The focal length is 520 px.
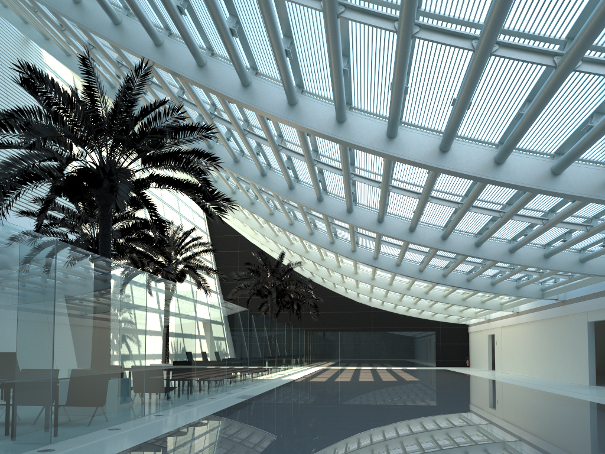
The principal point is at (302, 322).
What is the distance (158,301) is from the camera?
33.0ft

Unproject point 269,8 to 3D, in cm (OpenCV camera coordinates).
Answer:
(-43, -412, 676)

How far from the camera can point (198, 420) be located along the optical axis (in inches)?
366

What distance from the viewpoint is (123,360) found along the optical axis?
8.61m

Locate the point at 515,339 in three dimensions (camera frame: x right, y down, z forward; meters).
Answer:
(11.18, 0.88, 27.03)

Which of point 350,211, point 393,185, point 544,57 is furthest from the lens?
point 350,211

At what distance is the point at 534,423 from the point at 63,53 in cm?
1755

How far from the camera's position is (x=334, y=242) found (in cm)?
2139

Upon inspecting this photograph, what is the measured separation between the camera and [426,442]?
23.2ft

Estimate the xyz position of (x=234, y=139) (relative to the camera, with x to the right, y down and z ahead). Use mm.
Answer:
(-1978, -5323, 14934)

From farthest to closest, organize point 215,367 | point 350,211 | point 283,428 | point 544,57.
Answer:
point 350,211 > point 215,367 > point 283,428 > point 544,57

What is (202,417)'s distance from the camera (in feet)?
31.8

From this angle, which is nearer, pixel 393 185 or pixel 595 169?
pixel 595 169

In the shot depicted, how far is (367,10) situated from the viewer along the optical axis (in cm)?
625

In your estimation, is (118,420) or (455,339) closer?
(118,420)

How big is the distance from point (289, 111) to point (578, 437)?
722cm

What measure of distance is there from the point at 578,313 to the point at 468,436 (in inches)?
549

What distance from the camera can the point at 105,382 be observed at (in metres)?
7.99

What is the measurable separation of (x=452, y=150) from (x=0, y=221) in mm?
7071

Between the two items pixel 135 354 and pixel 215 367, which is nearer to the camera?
pixel 135 354

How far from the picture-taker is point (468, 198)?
1114 cm

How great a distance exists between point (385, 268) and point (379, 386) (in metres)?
5.49

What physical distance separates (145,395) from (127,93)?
547 centimetres
